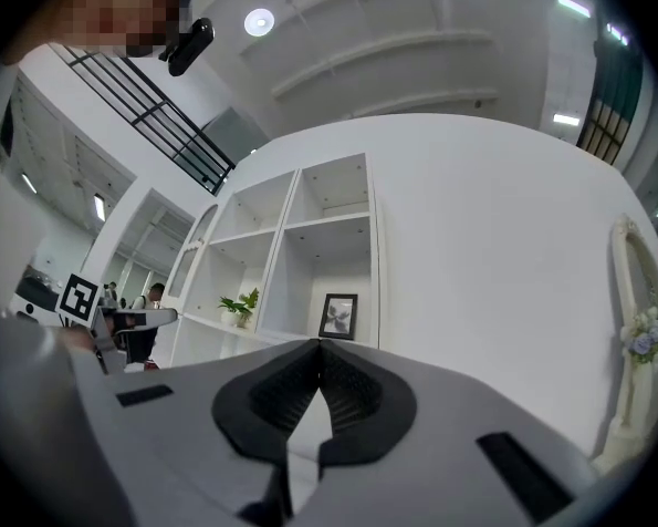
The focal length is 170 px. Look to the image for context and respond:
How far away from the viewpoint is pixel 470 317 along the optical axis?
398 mm

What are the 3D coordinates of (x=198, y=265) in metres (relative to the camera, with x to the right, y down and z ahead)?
(-0.535, 0.008, 0.580)

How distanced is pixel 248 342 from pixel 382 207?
0.871 m

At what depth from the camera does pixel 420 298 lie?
48.8 cm

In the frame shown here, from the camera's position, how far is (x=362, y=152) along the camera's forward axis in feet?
1.718

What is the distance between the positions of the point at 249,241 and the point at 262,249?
0.063m

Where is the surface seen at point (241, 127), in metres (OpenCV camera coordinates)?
(-1.955, -3.079, 2.884)

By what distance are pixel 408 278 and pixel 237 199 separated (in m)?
0.880

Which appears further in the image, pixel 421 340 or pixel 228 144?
pixel 228 144

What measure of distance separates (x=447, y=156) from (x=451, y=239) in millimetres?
516

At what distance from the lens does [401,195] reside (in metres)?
0.683

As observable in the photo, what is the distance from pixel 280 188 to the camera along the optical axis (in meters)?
0.722

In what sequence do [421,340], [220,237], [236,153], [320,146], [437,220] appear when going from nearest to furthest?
[421,340]
[437,220]
[220,237]
[320,146]
[236,153]

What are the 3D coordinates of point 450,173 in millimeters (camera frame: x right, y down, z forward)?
(566, -415, 624)

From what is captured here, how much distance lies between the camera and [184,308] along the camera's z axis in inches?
19.89

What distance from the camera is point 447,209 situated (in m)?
0.565

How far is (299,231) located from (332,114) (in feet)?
14.298

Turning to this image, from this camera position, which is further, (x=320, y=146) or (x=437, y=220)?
(x=320, y=146)

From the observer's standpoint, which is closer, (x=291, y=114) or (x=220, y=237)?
(x=220, y=237)

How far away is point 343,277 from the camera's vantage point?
612mm

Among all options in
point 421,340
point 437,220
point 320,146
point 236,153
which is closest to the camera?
point 421,340

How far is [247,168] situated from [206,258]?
184.0 cm

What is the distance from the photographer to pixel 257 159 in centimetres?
187.1
